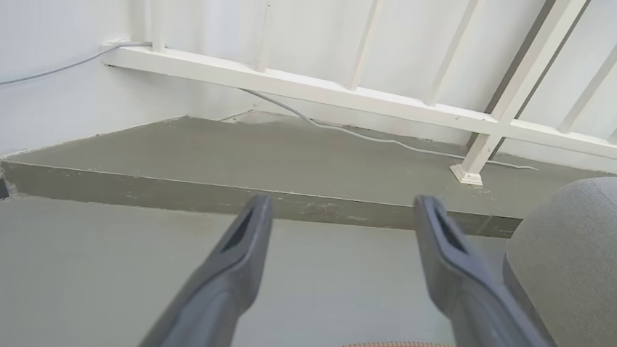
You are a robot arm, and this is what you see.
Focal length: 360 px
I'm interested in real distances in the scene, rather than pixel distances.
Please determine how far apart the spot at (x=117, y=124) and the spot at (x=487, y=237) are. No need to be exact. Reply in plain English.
Straight-line distance, the spot at (x=117, y=124) to the spot at (x=487, y=237): 87 cm.

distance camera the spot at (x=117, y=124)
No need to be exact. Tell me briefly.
The depth of the spot at (x=117, y=124) is 74 cm.

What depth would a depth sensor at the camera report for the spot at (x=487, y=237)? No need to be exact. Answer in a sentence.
The distance from the camera to the spot at (x=487, y=237) is 84 cm.

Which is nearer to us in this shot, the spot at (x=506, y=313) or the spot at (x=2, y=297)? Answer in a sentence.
Weighing the spot at (x=506, y=313) against the spot at (x=2, y=297) for camera distance, the nearer is the spot at (x=506, y=313).

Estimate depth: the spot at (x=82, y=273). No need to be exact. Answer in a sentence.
From the viewpoint of this photo, the spot at (x=82, y=273) is 56 cm away.

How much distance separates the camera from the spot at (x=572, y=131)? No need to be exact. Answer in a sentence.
Looking through the camera, the spot at (x=572, y=131) is about 90 cm away.

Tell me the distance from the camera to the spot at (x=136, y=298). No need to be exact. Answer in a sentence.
The range from the camera to the spot at (x=136, y=298) is 54 cm.

